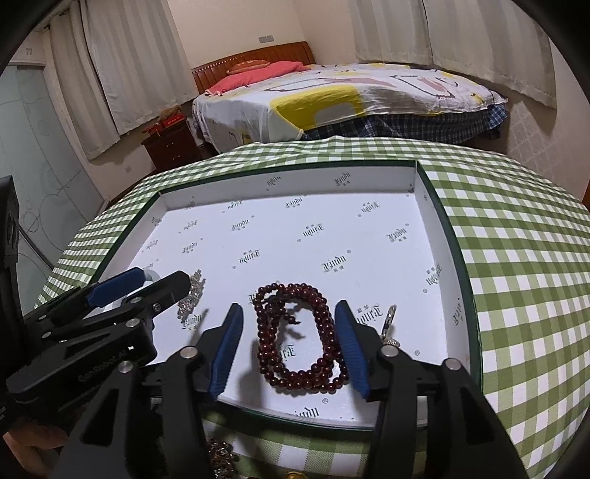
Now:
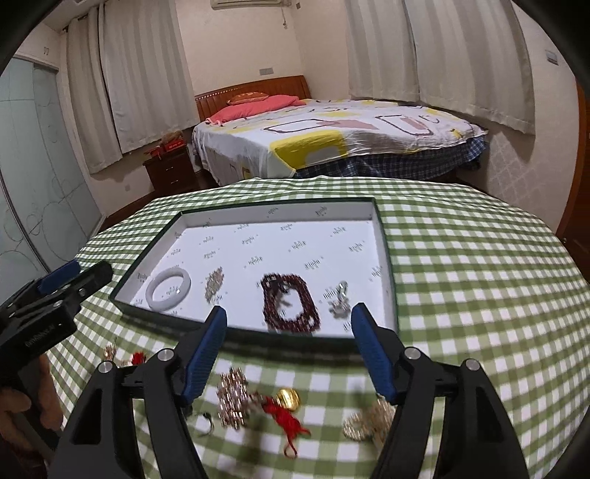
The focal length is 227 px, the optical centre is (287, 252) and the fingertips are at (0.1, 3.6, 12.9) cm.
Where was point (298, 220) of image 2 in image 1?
[309, 192]
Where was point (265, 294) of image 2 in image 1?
[259, 323]
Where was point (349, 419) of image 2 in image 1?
out of view
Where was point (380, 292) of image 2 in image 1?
[440, 313]
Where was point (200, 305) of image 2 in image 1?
[174, 331]
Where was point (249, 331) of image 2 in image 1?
[234, 406]
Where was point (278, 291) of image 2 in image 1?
[282, 317]
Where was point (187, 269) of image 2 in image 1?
[159, 272]
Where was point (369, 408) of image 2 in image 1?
out of view
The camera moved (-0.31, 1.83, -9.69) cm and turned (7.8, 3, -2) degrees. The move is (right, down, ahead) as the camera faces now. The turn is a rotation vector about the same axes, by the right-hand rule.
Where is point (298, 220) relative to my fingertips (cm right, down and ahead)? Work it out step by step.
Match in image 1: (309, 192)
Lens distortion: small
Corrected for the turn = (309, 192) rotated by (-7.8, -3, 2) degrees = (298, 225)
Shift in y = 225 - 220 = 5 px, too small to triangulate
Estimated depth ≈ 33.7 cm
Right of the camera ≈ 1.6 cm
Down from the camera ≈ -4.9 cm
From the fingertips = (right, down, depth) - fingertips = (1.6, -4.9, 33.7) - (0.1, 3.6, 12.9) = (1.5, -8.5, 20.8) cm
Is that point where the fingertips would close? no
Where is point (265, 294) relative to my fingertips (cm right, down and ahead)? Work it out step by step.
Match in image 1: (259, 323)
Lens distortion: small
Corrected for the turn = (259, 323) rotated by (-7.8, -3, 2) degrees = (242, 358)
Shift in y = 358 - 294 = 64 px
Pixels from centre = 358 - 252 = 106 px
Depth = (focal length * move down - pixels from centre * move ahead) / shift = (227 * 1.83 - 106 * (-9.69)) / 64 = (415.41 - (-1027.14)) / 64 = 1442.55 / 64 = 22.5 cm
Right of the camera = (x - centre x) * depth / focal length = (265 - 287) * 22.5 / 227 = -2.2 cm
Down from the camera = (y - centre y) * depth / focal length = (294 - 252) * 22.5 / 227 = 4.2 cm
From the fingertips = (right, down, depth) - fingertips = (-2.2, 4.2, 22.5) - (0.1, 3.6, 12.9) = (-2.3, 0.6, 9.6) cm
Is that point where the fingertips would close? no
